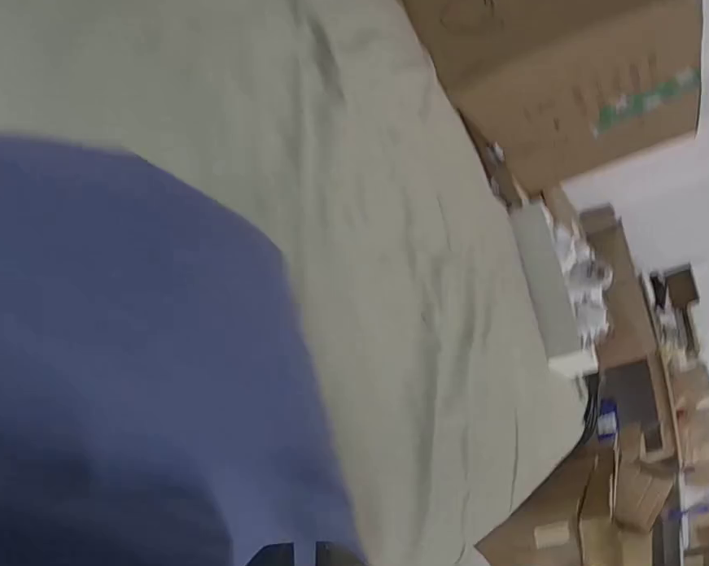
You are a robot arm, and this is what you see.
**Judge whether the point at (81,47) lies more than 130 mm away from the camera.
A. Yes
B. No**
A. Yes

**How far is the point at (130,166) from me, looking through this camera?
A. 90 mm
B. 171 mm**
B. 171 mm

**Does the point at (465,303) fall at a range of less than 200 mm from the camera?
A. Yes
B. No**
B. No

